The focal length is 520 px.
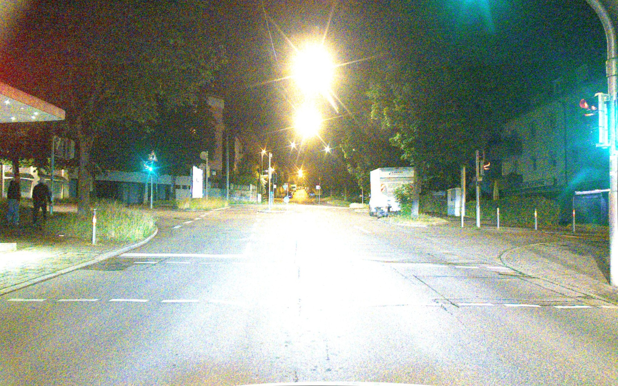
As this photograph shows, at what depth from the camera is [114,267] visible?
414 inches

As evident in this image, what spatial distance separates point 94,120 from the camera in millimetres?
18990

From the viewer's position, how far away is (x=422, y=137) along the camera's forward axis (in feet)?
86.2

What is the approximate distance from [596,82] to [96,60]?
30.6m

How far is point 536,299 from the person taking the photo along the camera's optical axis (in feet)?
25.8

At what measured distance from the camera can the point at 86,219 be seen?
17.7 metres

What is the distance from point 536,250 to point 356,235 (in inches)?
279

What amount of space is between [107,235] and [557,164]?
33.2 m

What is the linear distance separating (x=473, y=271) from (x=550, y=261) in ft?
7.81

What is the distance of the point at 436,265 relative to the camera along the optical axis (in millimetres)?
11358

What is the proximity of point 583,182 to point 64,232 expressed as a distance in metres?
31.5

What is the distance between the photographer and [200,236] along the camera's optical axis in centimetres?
1793

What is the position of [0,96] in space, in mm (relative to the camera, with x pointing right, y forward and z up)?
(-5729, 9499, 1621)

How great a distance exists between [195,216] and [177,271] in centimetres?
2043

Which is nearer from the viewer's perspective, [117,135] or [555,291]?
[555,291]

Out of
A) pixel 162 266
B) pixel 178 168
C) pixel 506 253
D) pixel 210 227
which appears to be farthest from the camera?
pixel 178 168

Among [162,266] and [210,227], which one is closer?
[162,266]

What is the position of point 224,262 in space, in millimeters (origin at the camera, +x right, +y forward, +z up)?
(-1967, 11408, -1529)

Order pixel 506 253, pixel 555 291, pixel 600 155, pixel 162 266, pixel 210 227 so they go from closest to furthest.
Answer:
pixel 555 291, pixel 162 266, pixel 506 253, pixel 210 227, pixel 600 155

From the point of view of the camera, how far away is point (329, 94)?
45467mm

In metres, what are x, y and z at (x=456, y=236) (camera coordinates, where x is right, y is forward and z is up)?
(5.16, 18.85, -1.63)

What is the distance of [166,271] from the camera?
996 cm

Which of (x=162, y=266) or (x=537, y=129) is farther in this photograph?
(x=537, y=129)
